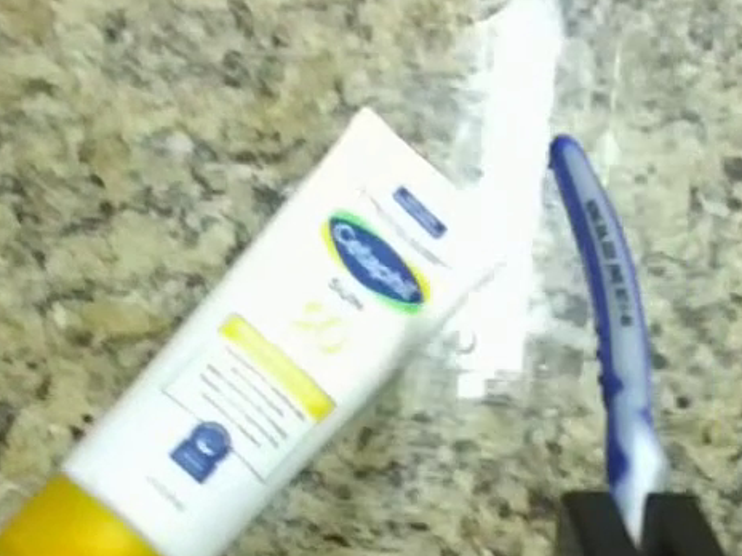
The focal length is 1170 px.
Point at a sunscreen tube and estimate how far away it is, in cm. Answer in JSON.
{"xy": [362, 262], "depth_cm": 32.6}
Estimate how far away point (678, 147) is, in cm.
36.5
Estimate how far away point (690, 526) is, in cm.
15.6
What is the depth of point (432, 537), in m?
0.335
